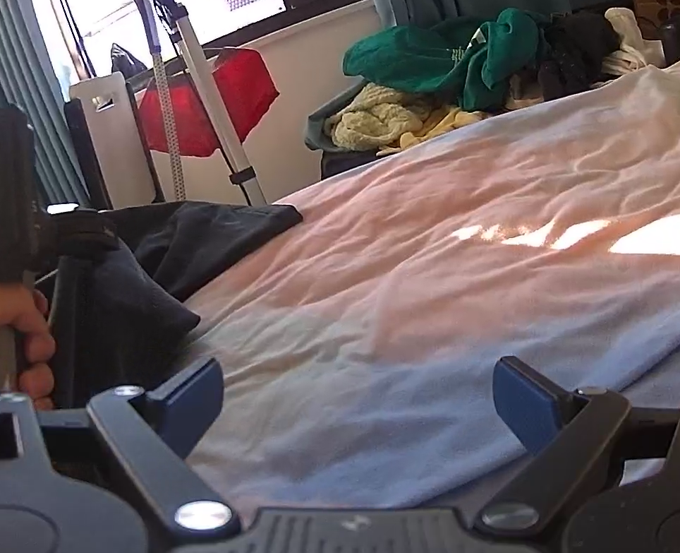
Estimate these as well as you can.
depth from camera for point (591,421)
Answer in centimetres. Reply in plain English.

Roughly 8 cm.

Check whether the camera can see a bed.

yep

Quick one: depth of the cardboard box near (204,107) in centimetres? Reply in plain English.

This photo doesn't show any cardboard box.

